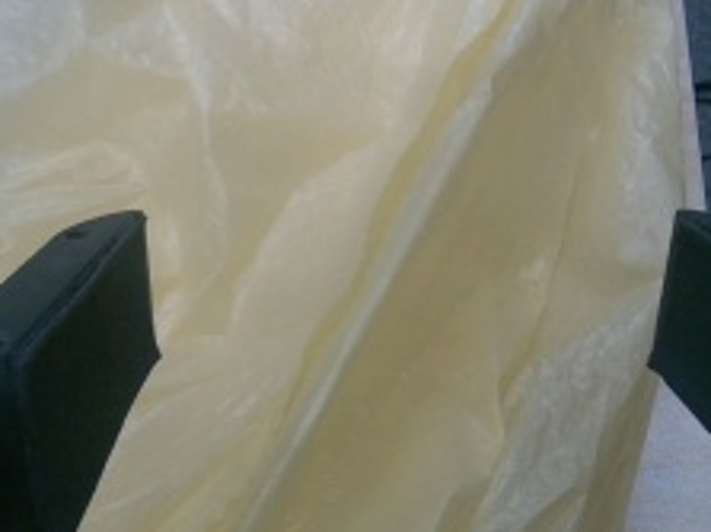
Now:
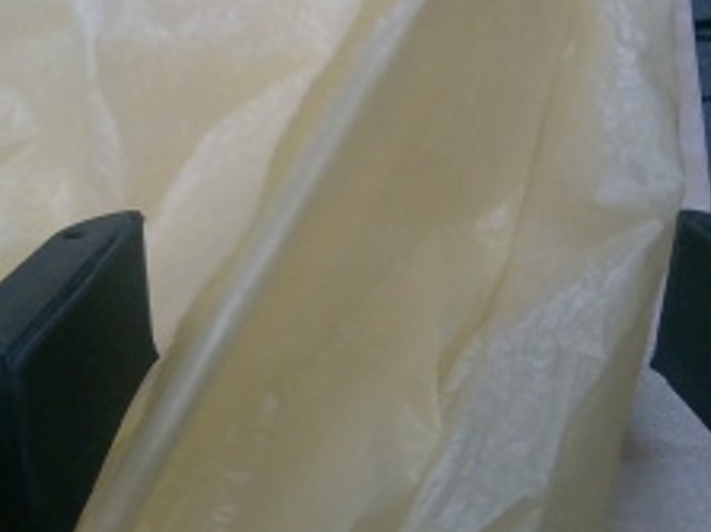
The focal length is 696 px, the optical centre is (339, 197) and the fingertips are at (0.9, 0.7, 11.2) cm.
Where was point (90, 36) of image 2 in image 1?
[204, 110]
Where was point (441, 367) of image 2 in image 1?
[501, 388]
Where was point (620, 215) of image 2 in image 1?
[639, 272]
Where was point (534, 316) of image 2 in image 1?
[573, 350]
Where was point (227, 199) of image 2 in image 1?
[313, 248]
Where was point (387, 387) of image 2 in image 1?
[457, 401]
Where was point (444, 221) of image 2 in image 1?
[494, 272]
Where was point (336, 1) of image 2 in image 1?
[400, 84]
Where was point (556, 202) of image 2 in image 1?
[585, 258]
